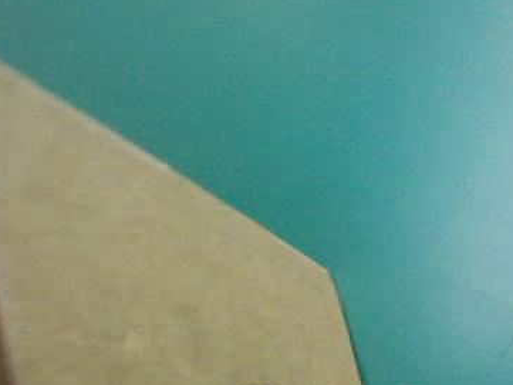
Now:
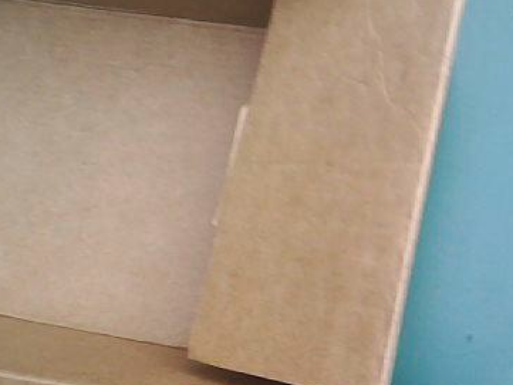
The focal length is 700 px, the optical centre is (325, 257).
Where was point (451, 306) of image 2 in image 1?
out of view
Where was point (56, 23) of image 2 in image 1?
out of view
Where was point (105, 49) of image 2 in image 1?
out of view
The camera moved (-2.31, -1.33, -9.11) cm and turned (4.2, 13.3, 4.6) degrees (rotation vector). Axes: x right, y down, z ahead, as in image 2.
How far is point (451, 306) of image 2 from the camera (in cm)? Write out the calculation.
Match in image 1: out of view, so can't triangulate
Estimated depth: about 34.9 cm
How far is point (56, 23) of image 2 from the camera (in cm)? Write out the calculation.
Match in image 1: out of view, so can't triangulate
Estimated depth: about 40.0 cm
